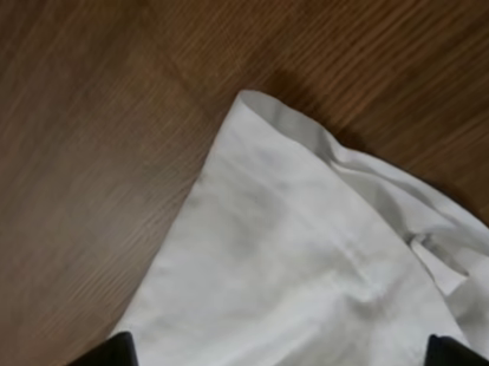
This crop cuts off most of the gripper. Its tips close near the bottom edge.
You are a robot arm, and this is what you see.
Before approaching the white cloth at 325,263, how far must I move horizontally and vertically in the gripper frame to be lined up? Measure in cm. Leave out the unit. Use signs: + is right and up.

[1.7, -3.0]

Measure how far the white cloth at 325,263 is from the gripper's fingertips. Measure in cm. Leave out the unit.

9.5

